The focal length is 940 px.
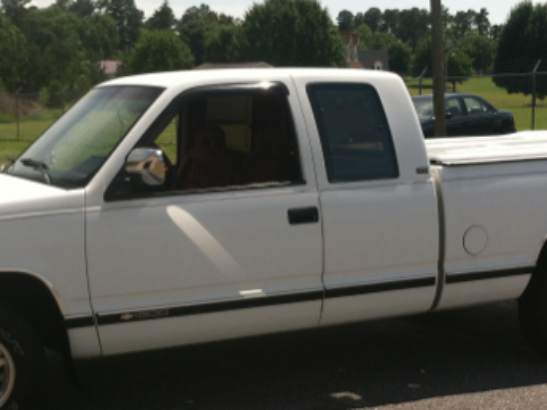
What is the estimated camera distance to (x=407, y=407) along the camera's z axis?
216 inches

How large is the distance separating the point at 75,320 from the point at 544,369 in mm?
3148

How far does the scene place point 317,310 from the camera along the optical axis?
5.46m

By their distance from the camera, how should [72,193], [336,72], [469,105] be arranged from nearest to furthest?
[72,193], [336,72], [469,105]

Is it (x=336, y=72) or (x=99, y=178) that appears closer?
(x=99, y=178)

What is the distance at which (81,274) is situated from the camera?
4851mm

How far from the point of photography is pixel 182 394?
5726mm

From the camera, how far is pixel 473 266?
231 inches

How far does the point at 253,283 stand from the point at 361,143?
1.10m

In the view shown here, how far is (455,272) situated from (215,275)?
1.57 metres

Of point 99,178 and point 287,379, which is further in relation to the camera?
point 287,379

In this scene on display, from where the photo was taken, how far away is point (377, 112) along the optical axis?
5743 millimetres

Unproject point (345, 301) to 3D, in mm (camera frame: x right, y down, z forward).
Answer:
(420, 560, 5513)

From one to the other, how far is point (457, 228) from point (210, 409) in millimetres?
1835

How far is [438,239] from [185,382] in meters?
1.82

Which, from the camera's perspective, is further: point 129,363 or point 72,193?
point 129,363

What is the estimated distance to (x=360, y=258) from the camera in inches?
217

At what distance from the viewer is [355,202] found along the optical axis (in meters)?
5.48

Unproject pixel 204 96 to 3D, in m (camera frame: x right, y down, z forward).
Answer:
(-0.39, -0.62, 5.37)

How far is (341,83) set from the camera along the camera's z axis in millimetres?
5684

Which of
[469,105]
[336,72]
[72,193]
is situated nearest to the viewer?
[72,193]

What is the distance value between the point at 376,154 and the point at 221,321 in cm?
137

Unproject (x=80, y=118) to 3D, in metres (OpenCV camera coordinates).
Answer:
(-1.17, -0.53, 5.70)
